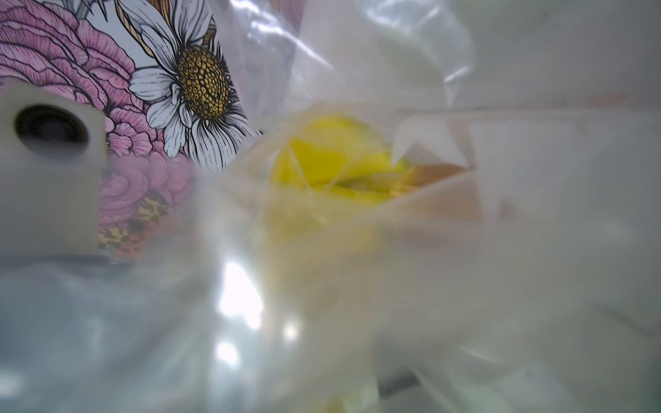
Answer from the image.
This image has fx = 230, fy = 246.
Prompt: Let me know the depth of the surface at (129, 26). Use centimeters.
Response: 33.6 centimeters

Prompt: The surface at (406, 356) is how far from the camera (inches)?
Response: 5.1 inches

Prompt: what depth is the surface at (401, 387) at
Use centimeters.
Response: 6.6 centimeters

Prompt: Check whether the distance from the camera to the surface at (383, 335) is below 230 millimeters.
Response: yes

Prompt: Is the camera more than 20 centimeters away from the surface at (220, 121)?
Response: yes

